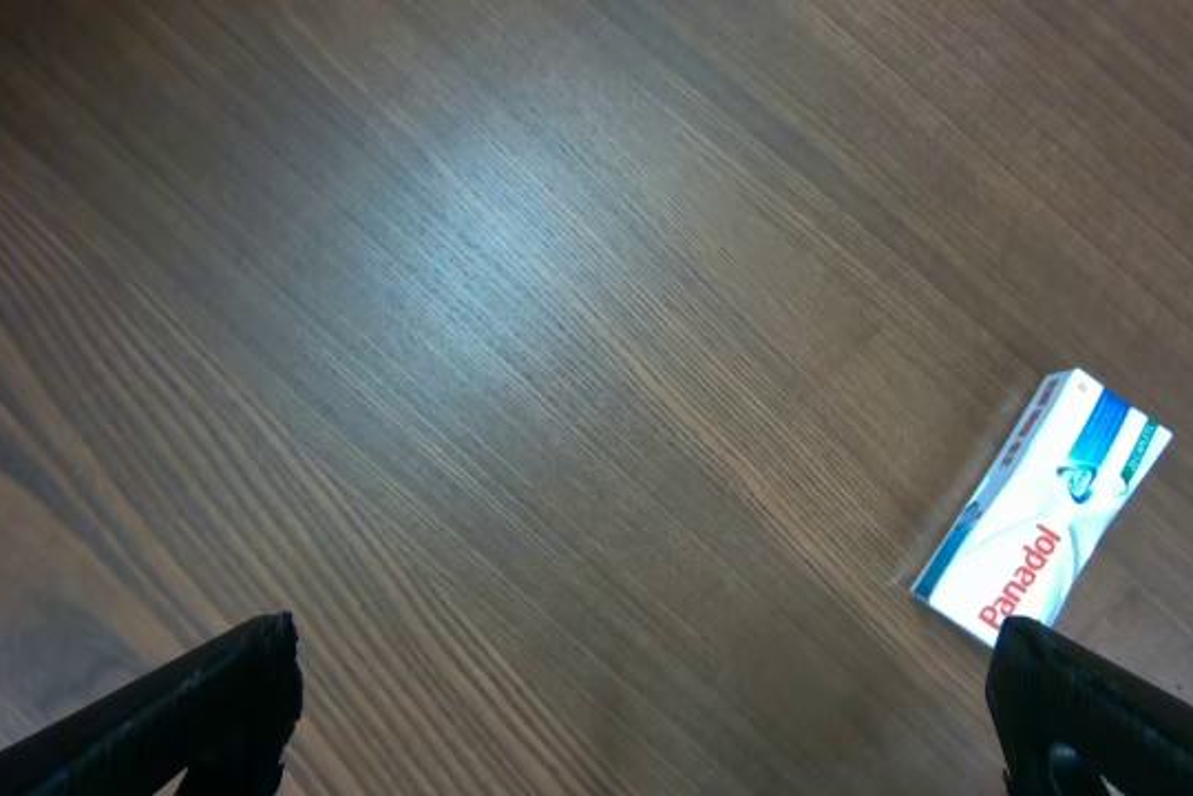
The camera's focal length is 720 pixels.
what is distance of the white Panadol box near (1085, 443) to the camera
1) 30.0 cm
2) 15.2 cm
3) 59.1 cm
1
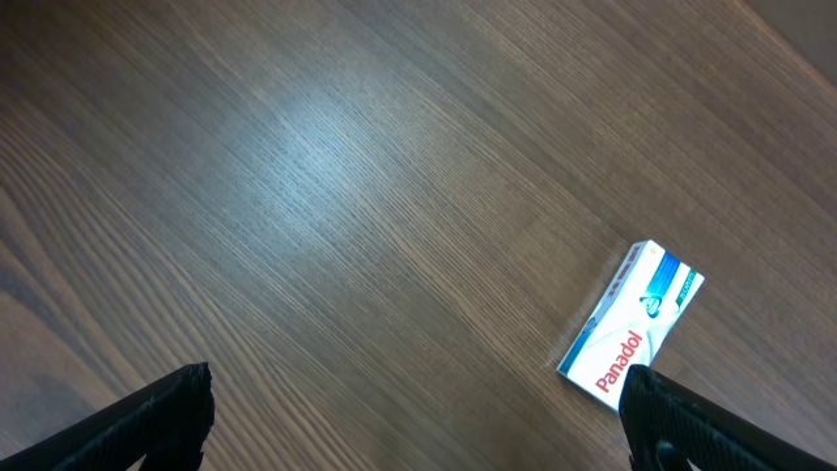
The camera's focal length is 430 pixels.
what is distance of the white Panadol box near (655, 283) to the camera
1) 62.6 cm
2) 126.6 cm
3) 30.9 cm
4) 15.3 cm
3
